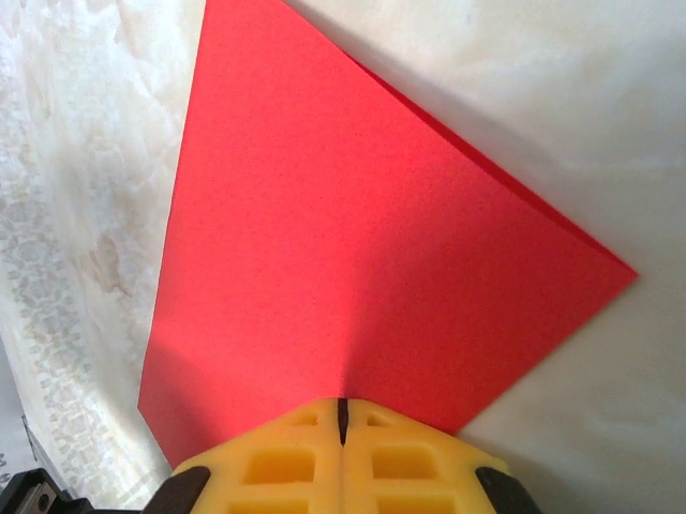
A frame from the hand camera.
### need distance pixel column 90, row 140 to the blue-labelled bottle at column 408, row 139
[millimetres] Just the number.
Blue-labelled bottle not found

### Tell me the distance between the camera and the sheet at column 354, row 237. [millimetres] Just the number.
81

### Which is more close to camera, pixel column 302, row 237 or pixel column 47, row 145?
pixel column 302, row 237

### Which one is deeper in the image, pixel column 378, row 305 or pixel column 51, row 76?
pixel column 51, row 76

